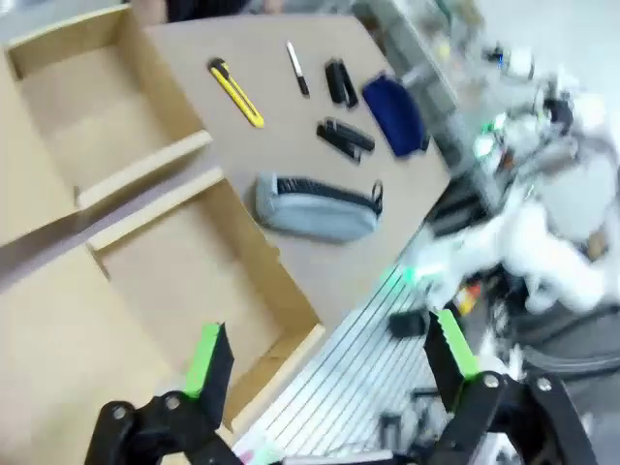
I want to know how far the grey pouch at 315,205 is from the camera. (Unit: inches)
Roughly 19.9 inches
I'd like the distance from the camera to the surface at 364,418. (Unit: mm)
Roughly 742 millimetres
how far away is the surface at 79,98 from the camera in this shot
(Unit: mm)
Roughly 372 millimetres
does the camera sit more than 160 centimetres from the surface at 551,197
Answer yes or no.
Yes
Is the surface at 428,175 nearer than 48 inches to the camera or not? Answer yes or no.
Yes
